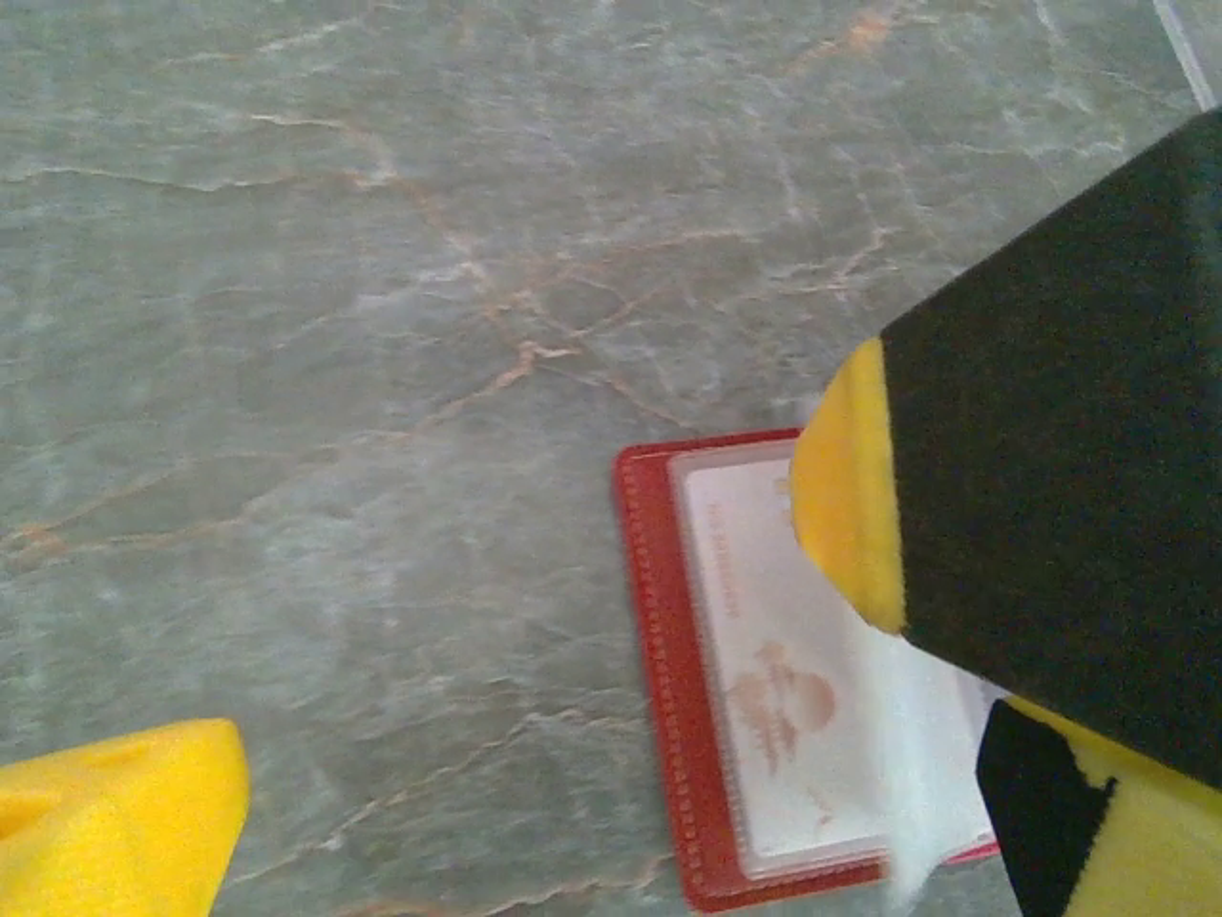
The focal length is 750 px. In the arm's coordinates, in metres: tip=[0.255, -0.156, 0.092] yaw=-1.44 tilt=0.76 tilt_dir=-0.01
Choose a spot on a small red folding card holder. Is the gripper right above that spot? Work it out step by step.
Small red folding card holder: pixel (753, 663)
Spot straight below the gripper: (569, 717)
Gap right in the picture ≈ 0.041 m
Gap up in the picture ≈ 0.011 m
Picture right, in the arm's axes = (cos(yaw), sin(yaw)) = (cos(-1.44), sin(-1.44)) = (0.130, -0.991)
Picture up, in the arm's axes = (-sin(yaw), cos(yaw)) = (0.991, 0.130)
Move = gap right × picture right + gap up × picture up = 0.041 × (0.130, -0.991) + 0.011 × (0.991, 0.130) = (0.016, -0.039) m
New position = tip + move = (0.255, -0.156) + (0.016, -0.039) = (0.271, -0.195) m
Length of the move = √(0.016² + (-0.039)²) = 0.042 m
Lined up (within 0.02 m)? 0.042 ≥ 0.02, so no
